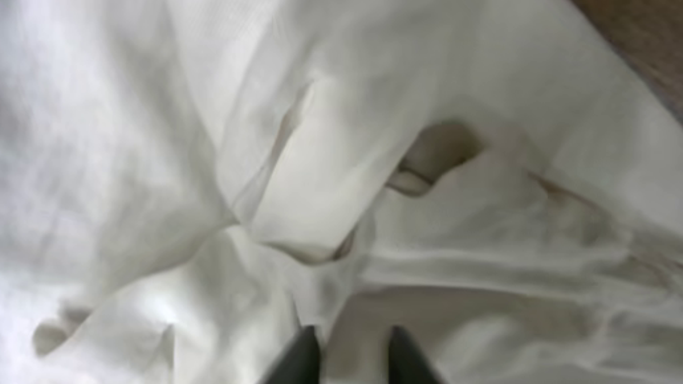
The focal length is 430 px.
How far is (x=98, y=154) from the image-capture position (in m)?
0.101

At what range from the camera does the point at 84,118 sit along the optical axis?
98mm

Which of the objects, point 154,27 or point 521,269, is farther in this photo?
point 521,269

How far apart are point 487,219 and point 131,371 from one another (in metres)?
0.110

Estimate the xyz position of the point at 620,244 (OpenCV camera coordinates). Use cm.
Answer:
(8.9, 1.7, 13.3)

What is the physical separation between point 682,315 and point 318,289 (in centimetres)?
13.8

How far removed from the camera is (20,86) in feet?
0.309

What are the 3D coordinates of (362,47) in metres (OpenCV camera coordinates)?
(0.005, -0.032, 0.094)

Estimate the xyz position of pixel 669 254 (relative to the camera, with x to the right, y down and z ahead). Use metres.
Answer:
(0.114, 0.022, 0.143)

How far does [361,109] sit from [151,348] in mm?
90

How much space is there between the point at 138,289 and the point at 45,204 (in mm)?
30

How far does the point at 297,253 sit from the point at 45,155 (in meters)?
0.063

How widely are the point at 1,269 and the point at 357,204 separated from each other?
9.0cm

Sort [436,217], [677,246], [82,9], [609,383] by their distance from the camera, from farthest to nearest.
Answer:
[609,383]
[677,246]
[436,217]
[82,9]

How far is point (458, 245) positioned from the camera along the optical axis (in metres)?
0.117

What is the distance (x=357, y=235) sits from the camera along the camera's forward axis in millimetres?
113

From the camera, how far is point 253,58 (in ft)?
0.308

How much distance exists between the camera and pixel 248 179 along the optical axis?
0.106m

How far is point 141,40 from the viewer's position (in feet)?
0.304

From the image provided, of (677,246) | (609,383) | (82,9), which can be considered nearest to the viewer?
(82,9)

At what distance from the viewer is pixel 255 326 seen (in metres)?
0.120

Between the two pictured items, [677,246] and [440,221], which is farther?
[677,246]

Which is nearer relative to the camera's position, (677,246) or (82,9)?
(82,9)
